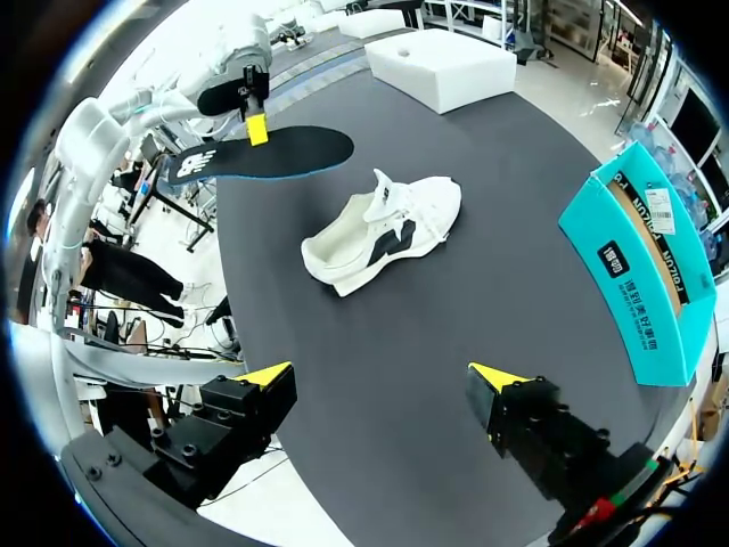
How much farther from the camera is the point at (338, 210) than the point at (464, 248)?
[1] 7.9 cm [2] 15.7 cm
1
How much farther from the camera is the point at (196, 245) than the point at (419, 328)?
[1] 133.8 cm [2] 85.9 cm
1
How much farther from the camera is the point at (269, 212) than the point at (480, 145)?
[1] 7.5 cm [2] 12.5 cm
1
Tell me the distance from the camera to the point at (530, 113).
[1] 75.5 cm [2] 44.6 cm
2
How far is the point at (338, 210) away from the point at (269, 212)?
[1] 10.7 cm [2] 34.9 cm [3] 19.3 cm [4] 5.9 cm
3
Distance between the point at (419, 328) and the point at (464, 248) please
[1] 3.7 cm [2] 15.5 cm [3] 7.6 cm [4] 1.8 cm
2
